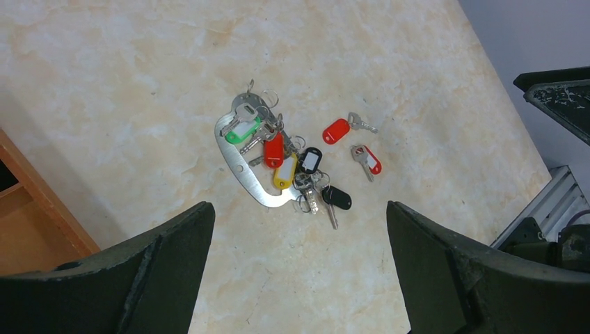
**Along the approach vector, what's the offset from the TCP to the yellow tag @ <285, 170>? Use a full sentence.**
The forward offset of the yellow tag @ <285, 170> from the gripper's fingertips along the tool axis is 14.8 cm.

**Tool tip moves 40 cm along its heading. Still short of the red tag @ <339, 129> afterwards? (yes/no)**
No

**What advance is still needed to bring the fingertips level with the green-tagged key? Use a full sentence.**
Moving straight along its axis, the tool tip reaches the level of the green-tagged key after 18.4 cm.

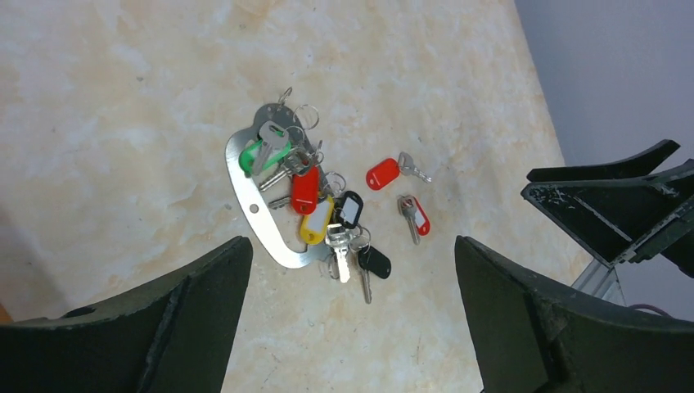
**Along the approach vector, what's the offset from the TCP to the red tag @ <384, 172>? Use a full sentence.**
The forward offset of the red tag @ <384, 172> from the gripper's fingertips along the tool axis is 17.8 cm.

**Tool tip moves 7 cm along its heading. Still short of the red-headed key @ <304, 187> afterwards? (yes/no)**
Yes

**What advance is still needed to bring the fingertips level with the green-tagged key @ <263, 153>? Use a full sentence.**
Moving straight along its axis, the tool tip reaches the level of the green-tagged key @ <263, 153> after 13.6 cm.

